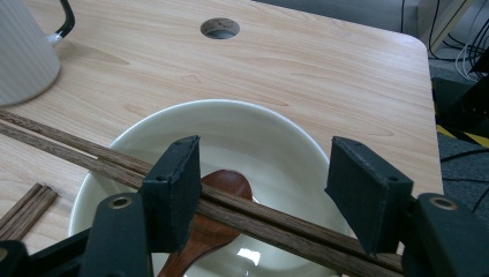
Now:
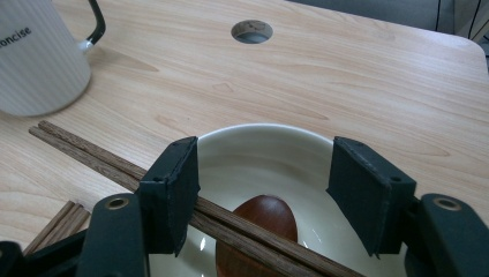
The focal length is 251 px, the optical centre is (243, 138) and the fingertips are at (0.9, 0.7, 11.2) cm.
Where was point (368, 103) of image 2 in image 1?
[325, 91]
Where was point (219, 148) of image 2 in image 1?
[181, 128]
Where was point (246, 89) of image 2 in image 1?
[213, 80]
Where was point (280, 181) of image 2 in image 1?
[238, 156]
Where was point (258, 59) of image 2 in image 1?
[225, 53]
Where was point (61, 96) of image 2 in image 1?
[30, 87]
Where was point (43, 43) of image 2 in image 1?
[13, 37]
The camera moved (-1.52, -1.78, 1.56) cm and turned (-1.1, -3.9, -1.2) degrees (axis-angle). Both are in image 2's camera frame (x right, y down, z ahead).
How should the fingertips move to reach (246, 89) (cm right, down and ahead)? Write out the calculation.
Match in image 1: (213, 80)
Lens distortion: small
Corrected for the turn = (213, 80) rotated by (1.1, 3.9, 1.2) degrees = (231, 75)
Shift in x = 231 - 246 = -15 px
Pixels from centre = 231 - 243 = -12 px
Depth = (focal length · move right - pixels from centre · move ahead) / shift = (251 · (-1.52) - (-12) · 1.56) / (-15) = (-381.52 - (-18.72)) / (-15) = -362.8 / (-15) = 24.2 cm
Right of the camera = (x - centre x) · depth / focal length = (246 - 243) · 24.2 / 251 = 0.3 cm
Down from the camera = (y - centre y) · depth / focal length = (89 - 138) · 24.2 / 251 = -4.7 cm
Offset = (right, down, depth) - fingertips = (0.3, -4.7, 24.2) - (0.9, 0.7, 11.2) = (-0.6, -5.4, 13.0) cm
Between the fingers? no
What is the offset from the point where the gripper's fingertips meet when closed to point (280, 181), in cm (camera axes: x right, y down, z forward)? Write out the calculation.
Match in image 1: (238, 156)
Lens distortion: small
Corrected for the turn = (238, 156) rotated by (1.1, 3.9, 1.2) degrees = (255, 151)
Shift in y = 151 - 181 = -30 px
Pixels from centre = 151 - 138 = 13 px
Depth = (focal length · move down - pixels from centre · move ahead) / shift = (251 · (-1.78) - 13 · 1.56) / (-30) = (-446.78 - 20.28) / (-30) = -467.06 / (-30) = 15.6 cm
Right of the camera = (x - centre x) · depth / focal length = (280 - 243) · 15.6 / 251 = 2.3 cm
Down from the camera = (y - centre y) · depth / focal length = (181 - 138) · 15.6 / 251 = 2.7 cm
Offset = (right, down, depth) - fingertips = (2.3, 2.7, 15.6) - (0.9, 0.7, 11.2) = (1.4, 2.0, 4.4) cm
Between the fingers? no
